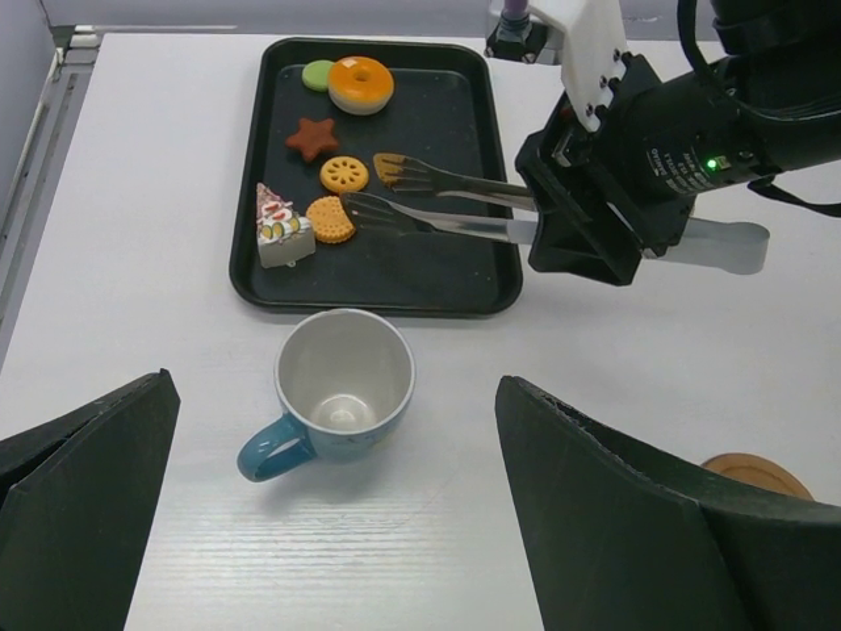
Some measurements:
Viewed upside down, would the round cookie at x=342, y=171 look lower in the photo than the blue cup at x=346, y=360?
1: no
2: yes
2: yes
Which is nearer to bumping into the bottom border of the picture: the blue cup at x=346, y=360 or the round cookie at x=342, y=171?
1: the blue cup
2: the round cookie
1: the blue cup
